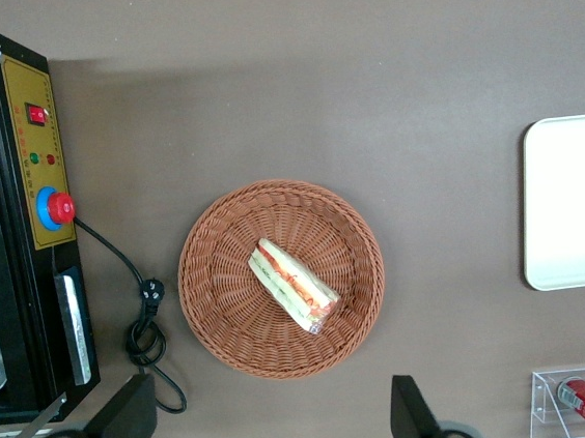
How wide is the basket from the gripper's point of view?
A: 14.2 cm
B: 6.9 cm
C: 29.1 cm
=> C: 29.1 cm
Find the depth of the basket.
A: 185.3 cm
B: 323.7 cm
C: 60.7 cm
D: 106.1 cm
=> C: 60.7 cm
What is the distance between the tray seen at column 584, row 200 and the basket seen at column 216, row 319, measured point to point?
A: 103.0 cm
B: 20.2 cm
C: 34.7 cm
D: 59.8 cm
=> D: 59.8 cm
